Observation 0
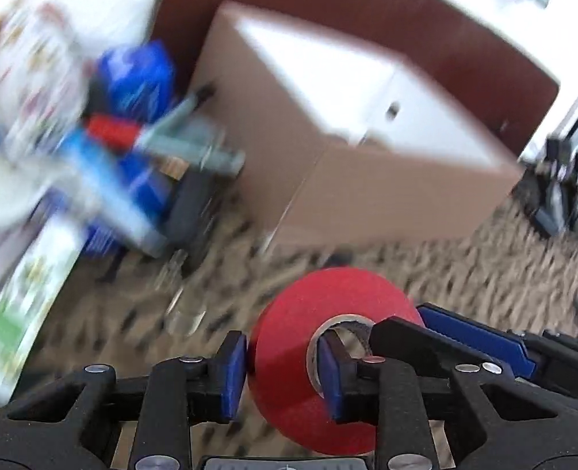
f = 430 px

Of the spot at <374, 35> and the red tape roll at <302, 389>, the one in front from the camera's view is the red tape roll at <302, 389>.
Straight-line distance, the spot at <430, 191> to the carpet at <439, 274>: 103 millimetres.
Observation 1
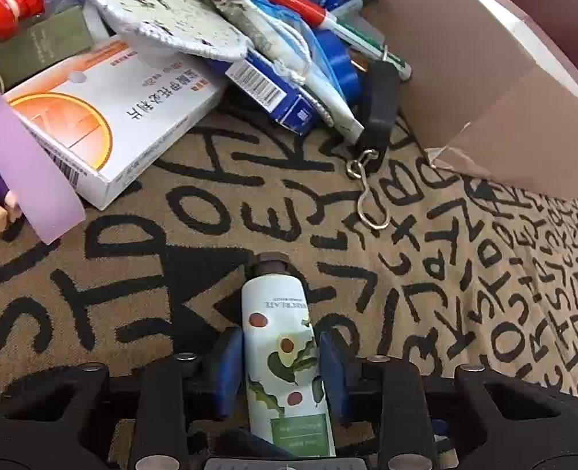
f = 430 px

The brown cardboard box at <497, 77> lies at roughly 261 millimetres from the camera.
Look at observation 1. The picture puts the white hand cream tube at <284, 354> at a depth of 133 millimetres.
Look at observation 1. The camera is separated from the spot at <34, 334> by 126 millimetres.
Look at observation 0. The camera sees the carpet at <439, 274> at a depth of 440 millimetres.
